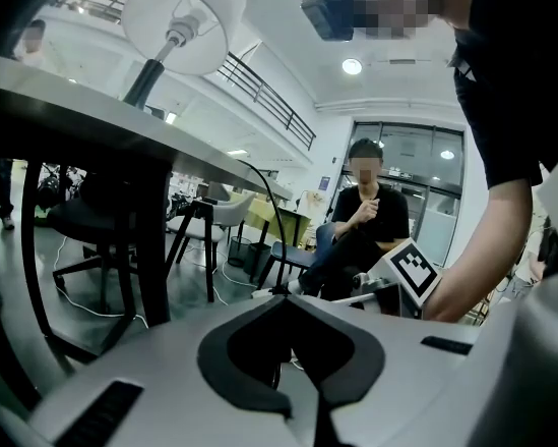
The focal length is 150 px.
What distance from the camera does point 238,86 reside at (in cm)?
271.4

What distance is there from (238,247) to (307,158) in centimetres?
425.7

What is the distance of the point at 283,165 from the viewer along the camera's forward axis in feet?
17.688

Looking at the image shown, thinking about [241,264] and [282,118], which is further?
[282,118]

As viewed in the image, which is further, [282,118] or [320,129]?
[320,129]

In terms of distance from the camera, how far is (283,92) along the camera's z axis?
3.550 metres

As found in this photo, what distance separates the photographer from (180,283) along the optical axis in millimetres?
957

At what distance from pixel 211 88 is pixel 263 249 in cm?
318.3

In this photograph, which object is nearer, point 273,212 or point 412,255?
point 412,255

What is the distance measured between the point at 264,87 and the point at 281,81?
69.2 cm

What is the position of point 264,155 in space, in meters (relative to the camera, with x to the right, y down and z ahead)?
(-0.493, -2.332, 4.992)

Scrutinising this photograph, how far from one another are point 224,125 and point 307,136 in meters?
2.737

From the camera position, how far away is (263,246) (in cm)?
150.0

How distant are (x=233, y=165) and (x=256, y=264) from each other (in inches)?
50.36

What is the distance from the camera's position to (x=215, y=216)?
0.816 metres

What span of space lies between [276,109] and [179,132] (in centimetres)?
463.1

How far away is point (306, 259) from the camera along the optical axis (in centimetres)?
115.5

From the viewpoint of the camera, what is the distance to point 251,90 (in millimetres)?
2964

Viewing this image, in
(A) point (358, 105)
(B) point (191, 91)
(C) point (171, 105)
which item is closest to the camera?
(B) point (191, 91)

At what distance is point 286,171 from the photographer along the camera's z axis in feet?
18.053

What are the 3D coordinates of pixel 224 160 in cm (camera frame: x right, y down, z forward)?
(-5.4, -6.2, 14.1)

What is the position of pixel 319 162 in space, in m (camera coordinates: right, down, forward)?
(1.328, -2.005, 4.747)

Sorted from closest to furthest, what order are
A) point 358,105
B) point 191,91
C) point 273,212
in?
point 273,212, point 191,91, point 358,105
